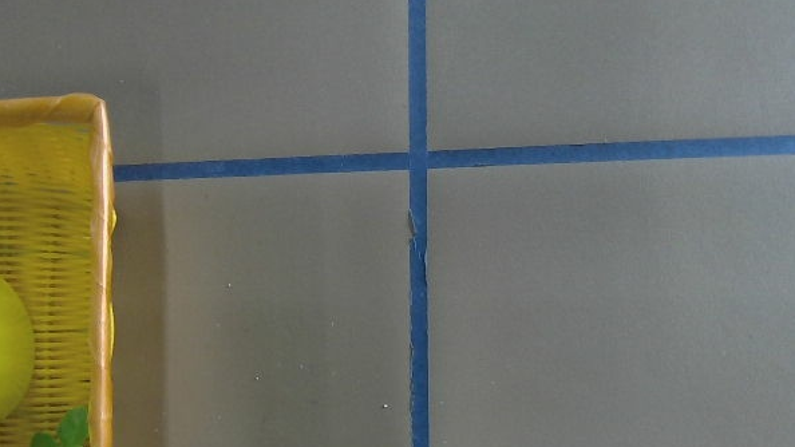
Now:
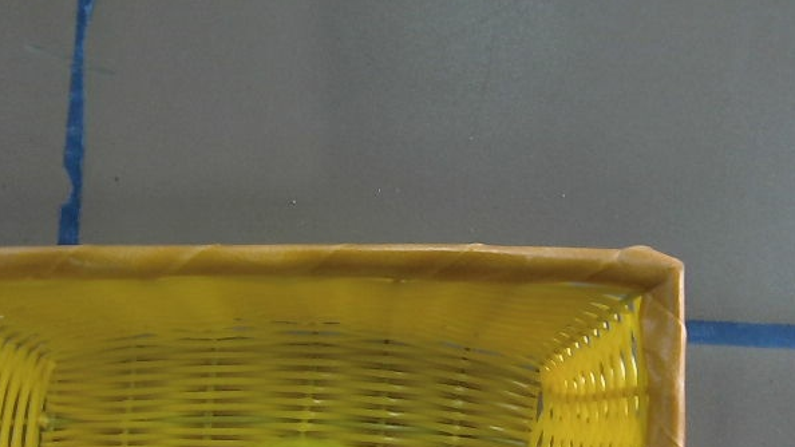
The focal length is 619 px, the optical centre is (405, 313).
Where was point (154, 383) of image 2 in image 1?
out of view
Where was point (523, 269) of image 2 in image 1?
[7, 114]
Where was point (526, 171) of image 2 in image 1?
[96, 67]
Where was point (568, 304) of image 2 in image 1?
[58, 140]
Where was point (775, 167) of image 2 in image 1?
[260, 48]
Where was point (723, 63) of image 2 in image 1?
out of view
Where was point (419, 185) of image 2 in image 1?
[27, 83]
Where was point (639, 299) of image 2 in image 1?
[84, 128]
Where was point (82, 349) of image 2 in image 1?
out of view
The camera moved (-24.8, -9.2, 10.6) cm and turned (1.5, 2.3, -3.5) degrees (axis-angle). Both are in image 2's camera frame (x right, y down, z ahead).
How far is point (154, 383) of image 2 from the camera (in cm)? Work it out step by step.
In image 1: out of view, so can't triangulate
Depth ≈ 26.9 cm
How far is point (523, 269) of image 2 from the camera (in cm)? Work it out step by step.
In image 1: (7, 114)
Lens distortion: small
Corrected for the turn = (7, 114) rotated by (-1.5, -2.3, 3.5) degrees = (-13, 102)
Disparity in x = -13 - 523 = -536 px
Pixels from centre = -13 - 405 = -418 px
Depth = (focal length × move right - pixels from centre × move ahead) / disparity = (619 × (-24.8) - (-418) × 10.6) / (-536) = (-15351.2 - (-4430.8)) / (-536) = -10920.4 / (-536) = 20.4 cm
